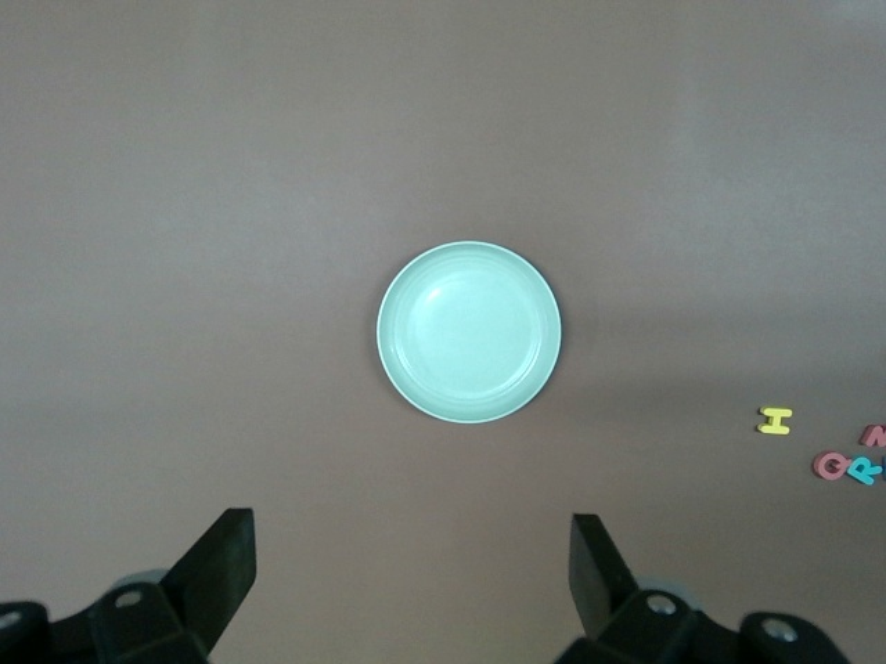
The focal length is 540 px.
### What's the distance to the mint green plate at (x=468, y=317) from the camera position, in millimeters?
Looks like 603 mm.

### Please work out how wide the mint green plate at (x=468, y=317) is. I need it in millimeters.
About 199 mm across.

